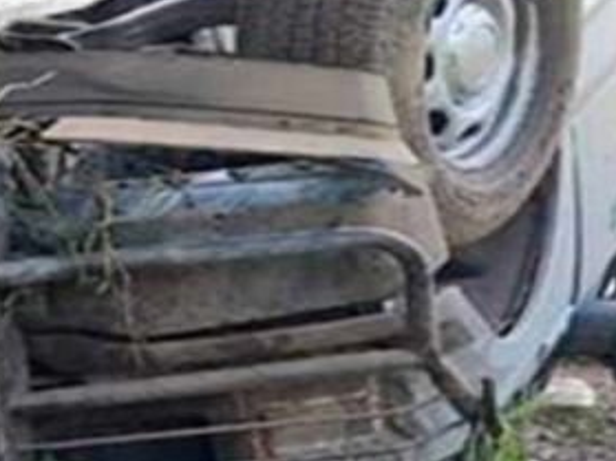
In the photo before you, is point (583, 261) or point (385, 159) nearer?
point (385, 159)

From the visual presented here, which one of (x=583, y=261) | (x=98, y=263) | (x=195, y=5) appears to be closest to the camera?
(x=98, y=263)

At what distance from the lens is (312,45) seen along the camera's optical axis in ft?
11.7

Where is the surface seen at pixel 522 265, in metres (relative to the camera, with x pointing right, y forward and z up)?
(0.48, 4.62, -0.08)

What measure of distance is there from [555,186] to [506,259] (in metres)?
0.21

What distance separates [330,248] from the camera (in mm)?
3413

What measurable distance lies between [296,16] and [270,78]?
22 centimetres

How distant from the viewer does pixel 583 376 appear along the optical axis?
252 inches

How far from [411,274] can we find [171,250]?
44cm

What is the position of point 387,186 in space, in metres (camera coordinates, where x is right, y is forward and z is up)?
(0.14, 3.53, 0.08)

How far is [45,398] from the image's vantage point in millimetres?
3348

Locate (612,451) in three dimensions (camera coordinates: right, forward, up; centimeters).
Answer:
(84, 570, -61)

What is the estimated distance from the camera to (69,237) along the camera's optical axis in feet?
10.9

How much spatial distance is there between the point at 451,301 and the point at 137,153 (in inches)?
28.1

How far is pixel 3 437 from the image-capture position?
3308 millimetres

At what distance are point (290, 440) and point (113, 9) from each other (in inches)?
38.1

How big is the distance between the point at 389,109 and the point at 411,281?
0.30 metres

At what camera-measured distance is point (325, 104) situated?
343 cm

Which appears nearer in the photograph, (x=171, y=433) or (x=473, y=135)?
(x=171, y=433)

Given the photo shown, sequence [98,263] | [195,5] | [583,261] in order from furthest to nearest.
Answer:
[583,261], [195,5], [98,263]

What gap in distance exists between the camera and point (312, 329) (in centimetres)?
354

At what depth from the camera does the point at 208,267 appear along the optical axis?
341cm
